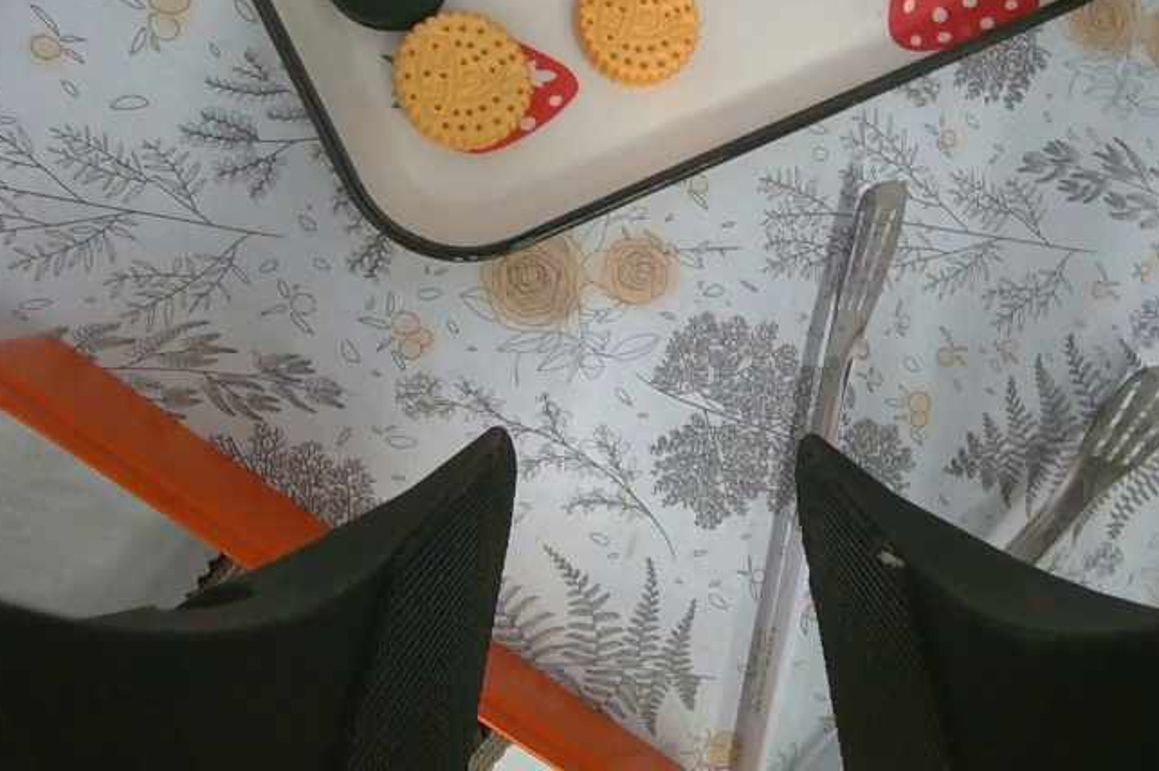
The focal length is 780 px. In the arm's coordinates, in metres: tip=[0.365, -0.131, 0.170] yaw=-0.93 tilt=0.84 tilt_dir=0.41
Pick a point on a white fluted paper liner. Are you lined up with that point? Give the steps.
White fluted paper liner: pixel (26, 528)
Spot straight below the gripper: (557, 368)
Error right in the picture ≈ -0.185 m
Error up in the picture ≈ -0.054 m
Picture right, in the arm's axes = (cos(yaw), sin(yaw)) = (cos(-0.93), sin(-0.93)) = (0.598, -0.802)
Picture up, in the arm's axes = (-sin(yaw), cos(yaw)) = (0.802, 0.598)
Move = error right * picture right + error up * picture up = -0.185 * (0.598, -0.802) + (-0.054) * (0.802, 0.598) = (-0.154, 0.116) m
Target = tip + move = (0.365, -0.131) + (-0.154, 0.116) = (0.211, -0.015) m
Distance to move = sqrt((-0.154)^2 + 0.116^2) = 0.193 m
Lined up (within 0.02 m)? 0.193 >= 0.02, so no
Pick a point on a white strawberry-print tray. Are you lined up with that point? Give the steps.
White strawberry-print tray: pixel (831, 24)
Spot straight below the gripper: (557, 368)
Error right in the picture ≈ 0.112 m
Error up in the picture ≈ 0.142 m
Picture right, in the arm's axes = (cos(yaw), sin(yaw)) = (cos(-0.93), sin(-0.93)) = (0.598, -0.802)
Picture up, in the arm's axes = (-sin(yaw), cos(yaw)) = (0.802, 0.598)
Move = error right * picture right + error up * picture up = 0.112 * (0.598, -0.802) + 0.142 * (0.802, 0.598) = (0.181, -0.005) m
Target = tip + move = (0.365, -0.131) + (0.181, -0.005) = (0.546, -0.136) m
Distance to move = sqrt(0.181^2 + (-0.005)^2) = 0.181 m
Lined up (within 0.02 m)? 0.181 >= 0.02, so no
